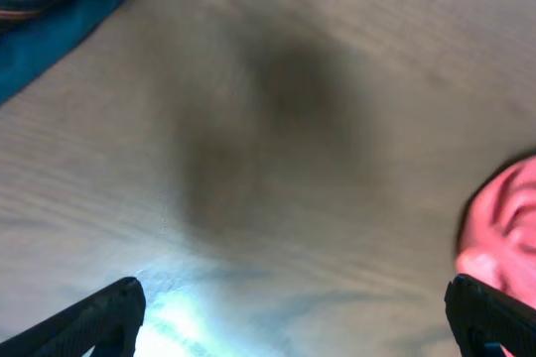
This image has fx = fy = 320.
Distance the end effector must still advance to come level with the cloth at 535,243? The cloth at 535,243 is 6.3 in ahead.
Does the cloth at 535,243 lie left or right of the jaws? It's right for the cloth at 535,243.
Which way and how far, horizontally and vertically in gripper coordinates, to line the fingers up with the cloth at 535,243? It's 8.4 in right and 4.1 in down.
